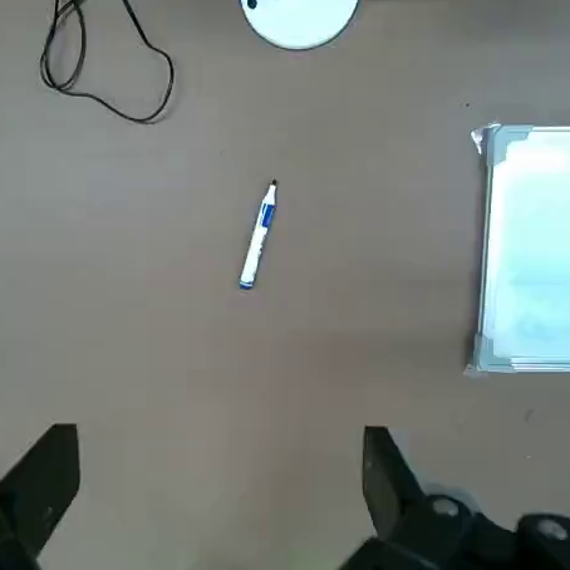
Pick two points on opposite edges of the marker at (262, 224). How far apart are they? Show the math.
Actual size ≈ 13.6 cm
Endpoints: (245, 287), (275, 180)
Size in the image = √((275 − 245)² + (287 − 180)²) = 111 px
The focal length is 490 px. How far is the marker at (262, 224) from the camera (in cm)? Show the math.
Depth = focal length × actual size / size in the image = 490 × 13.6 / 111 = 60.0 cm
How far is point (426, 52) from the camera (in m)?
0.57
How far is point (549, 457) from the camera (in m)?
0.62
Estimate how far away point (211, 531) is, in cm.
64.8
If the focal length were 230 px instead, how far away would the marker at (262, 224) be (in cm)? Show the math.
Depth = focal length × actual size / size in the image = 230 × 13.6 / 111 = 28.2 cm
